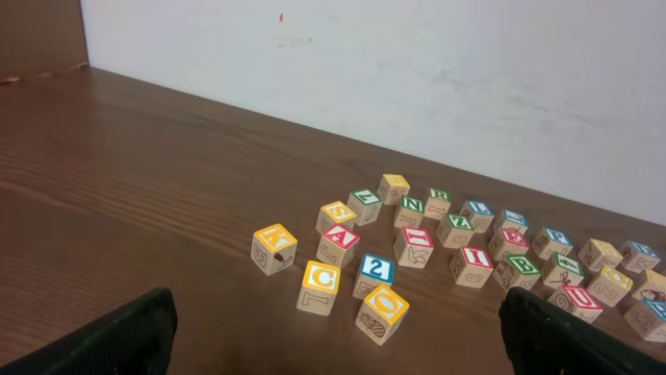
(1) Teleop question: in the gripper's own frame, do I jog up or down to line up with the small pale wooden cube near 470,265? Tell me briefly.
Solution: Move the gripper down.
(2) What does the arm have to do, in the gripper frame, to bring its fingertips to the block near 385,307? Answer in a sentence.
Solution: The gripper should go 0.041 m to the right, 0.133 m down and 0.130 m forward.
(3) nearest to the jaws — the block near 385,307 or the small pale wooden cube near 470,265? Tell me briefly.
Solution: The block is the nearer one.
